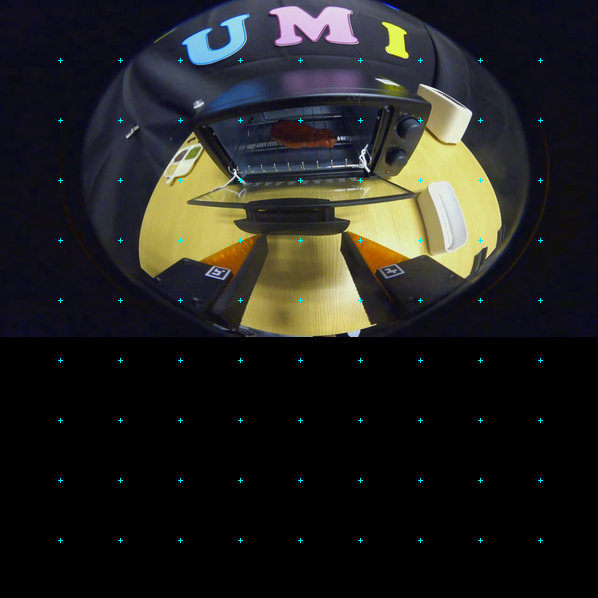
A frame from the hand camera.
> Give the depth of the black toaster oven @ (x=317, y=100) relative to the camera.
approximately 155 mm
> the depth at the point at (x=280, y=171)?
approximately 295 mm
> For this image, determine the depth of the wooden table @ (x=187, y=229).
approximately 248 mm
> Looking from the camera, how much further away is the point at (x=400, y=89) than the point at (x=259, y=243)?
approximately 34 mm
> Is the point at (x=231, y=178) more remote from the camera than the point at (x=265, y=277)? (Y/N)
Y
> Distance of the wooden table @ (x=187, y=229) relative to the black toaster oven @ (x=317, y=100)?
approximately 377 mm
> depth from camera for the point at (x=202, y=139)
approximately 193 mm
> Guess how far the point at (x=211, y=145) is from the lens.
approximately 211 mm
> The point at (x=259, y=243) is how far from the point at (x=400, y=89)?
approximately 294 mm
